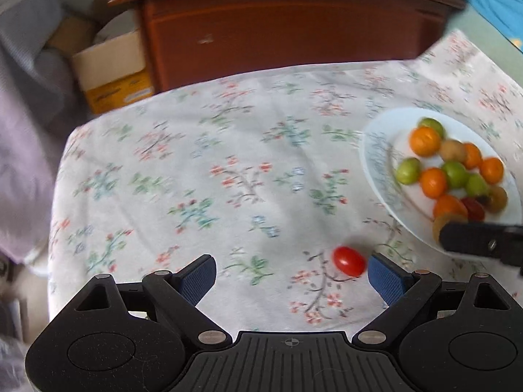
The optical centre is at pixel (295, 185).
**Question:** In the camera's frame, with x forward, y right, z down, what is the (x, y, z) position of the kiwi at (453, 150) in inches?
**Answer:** (9.7, 6.5, -1.7)

